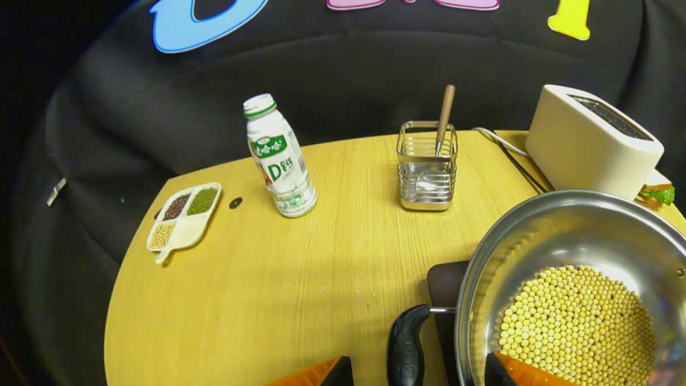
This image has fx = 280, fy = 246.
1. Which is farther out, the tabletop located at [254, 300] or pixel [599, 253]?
tabletop located at [254, 300]
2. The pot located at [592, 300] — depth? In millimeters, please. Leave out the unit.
145
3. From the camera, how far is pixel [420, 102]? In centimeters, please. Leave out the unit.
55.6
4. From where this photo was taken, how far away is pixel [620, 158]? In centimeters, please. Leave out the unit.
19.1
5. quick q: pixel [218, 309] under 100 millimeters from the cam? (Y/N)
N
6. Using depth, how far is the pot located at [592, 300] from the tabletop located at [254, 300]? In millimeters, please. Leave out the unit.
375
